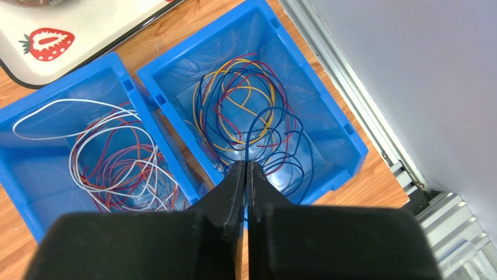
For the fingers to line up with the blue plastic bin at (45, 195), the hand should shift 20.8 cm to the left.
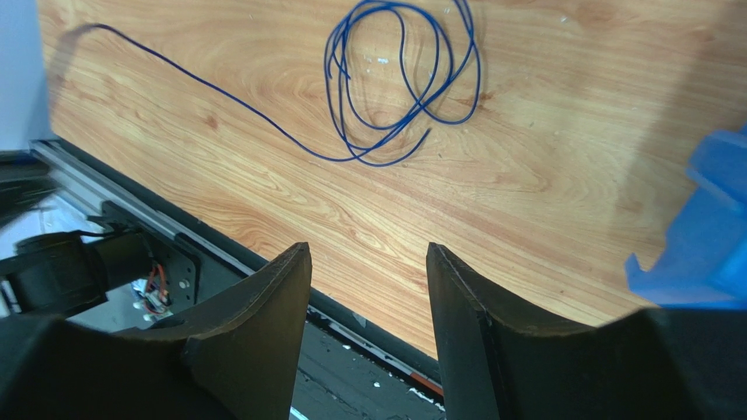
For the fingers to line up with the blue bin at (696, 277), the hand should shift 11.2 cm to the right.
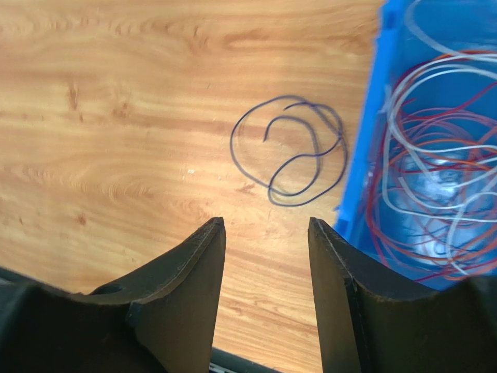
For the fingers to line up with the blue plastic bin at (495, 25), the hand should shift 16.5 cm to the right.
